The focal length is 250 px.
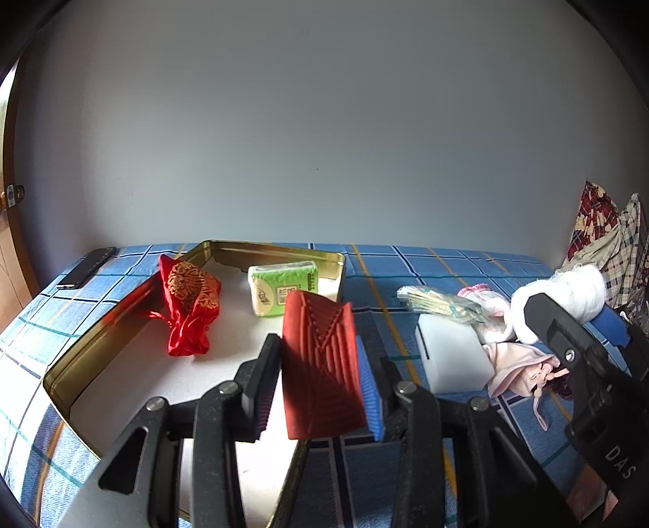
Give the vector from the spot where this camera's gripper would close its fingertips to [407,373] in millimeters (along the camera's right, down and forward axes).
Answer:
(80, 50, 67)

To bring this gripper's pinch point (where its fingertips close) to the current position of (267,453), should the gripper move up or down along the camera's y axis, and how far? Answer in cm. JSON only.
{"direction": "down", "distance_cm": 7.7}

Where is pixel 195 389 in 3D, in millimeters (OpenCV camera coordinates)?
(-96, 88, 164)

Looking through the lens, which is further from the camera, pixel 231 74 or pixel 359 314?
pixel 231 74

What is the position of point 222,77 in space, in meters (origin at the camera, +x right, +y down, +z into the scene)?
(-0.160, -0.336, 0.292)

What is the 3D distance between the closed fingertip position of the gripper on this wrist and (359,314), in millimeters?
149

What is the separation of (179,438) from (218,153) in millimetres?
418

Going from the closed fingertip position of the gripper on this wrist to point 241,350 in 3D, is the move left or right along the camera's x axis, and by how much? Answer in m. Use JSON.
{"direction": "left", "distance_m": 0.067}

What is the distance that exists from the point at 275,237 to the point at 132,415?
1.204 ft

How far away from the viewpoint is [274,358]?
10.3cm

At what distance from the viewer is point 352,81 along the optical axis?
12.41 inches

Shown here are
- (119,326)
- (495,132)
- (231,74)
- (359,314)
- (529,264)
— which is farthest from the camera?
(529,264)

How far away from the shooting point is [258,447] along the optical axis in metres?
0.13

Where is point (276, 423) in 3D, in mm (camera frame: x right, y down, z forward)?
(-28, 100, 149)

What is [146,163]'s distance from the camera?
34.6cm

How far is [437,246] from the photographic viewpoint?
0.47 m

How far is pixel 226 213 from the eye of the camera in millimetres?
413

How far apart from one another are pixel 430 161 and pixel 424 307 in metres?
0.30

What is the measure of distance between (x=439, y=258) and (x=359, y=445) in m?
0.37

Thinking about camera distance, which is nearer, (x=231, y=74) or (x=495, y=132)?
(x=231, y=74)

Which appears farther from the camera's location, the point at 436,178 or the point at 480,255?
the point at 480,255

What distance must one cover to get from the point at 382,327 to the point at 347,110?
1.124ft

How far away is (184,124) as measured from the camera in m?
0.32

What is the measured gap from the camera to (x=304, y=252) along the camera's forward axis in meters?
0.30

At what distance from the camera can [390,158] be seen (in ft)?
1.26

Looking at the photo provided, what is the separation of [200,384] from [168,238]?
1.183ft

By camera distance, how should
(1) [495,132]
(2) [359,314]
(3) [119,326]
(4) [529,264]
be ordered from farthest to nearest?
(4) [529,264] > (1) [495,132] > (2) [359,314] > (3) [119,326]
